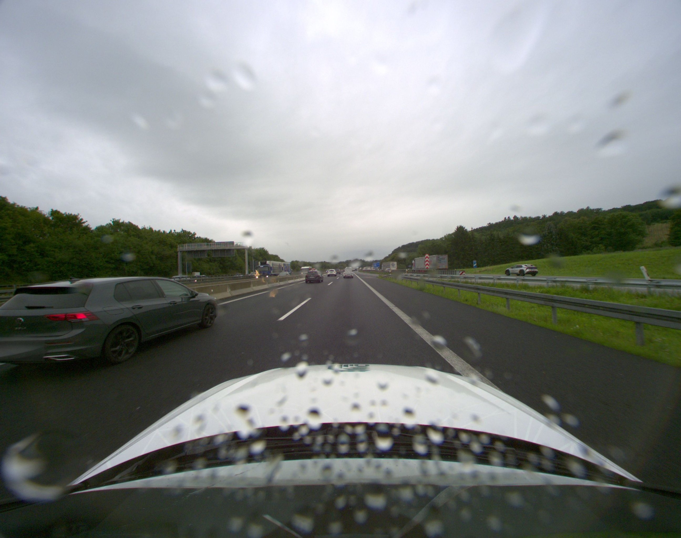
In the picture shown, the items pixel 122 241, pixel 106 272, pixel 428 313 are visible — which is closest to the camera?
pixel 428 313

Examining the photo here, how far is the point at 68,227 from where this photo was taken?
44.9 metres

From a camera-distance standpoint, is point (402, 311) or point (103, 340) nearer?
point (103, 340)

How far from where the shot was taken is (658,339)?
4.83 metres

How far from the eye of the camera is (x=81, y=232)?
44637mm

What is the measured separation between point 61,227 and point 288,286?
47715 millimetres

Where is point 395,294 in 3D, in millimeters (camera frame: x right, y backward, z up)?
(2970, -15052, -1582)

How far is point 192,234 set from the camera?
77.9 m

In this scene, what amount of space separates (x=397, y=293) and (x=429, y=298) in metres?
2.75

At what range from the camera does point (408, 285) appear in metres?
22.3

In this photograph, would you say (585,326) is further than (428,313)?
No

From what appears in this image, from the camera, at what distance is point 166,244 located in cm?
6412

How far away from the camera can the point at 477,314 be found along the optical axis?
329 inches

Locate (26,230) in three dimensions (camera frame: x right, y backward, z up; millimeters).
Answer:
(-45622, -36413, 5230)

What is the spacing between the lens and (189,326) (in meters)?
6.08

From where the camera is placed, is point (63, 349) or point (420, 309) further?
point (420, 309)

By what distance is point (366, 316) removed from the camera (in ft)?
26.8

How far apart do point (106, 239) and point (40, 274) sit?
416 inches

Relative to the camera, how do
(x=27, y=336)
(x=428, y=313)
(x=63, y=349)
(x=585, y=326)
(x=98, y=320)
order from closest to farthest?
(x=27, y=336), (x=63, y=349), (x=98, y=320), (x=585, y=326), (x=428, y=313)

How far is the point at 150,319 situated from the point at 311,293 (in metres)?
11.3

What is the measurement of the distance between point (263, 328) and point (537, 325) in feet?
23.4

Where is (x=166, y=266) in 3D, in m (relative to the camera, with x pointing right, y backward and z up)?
(-41.84, -59.53, 0.27)

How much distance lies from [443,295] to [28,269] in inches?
2131
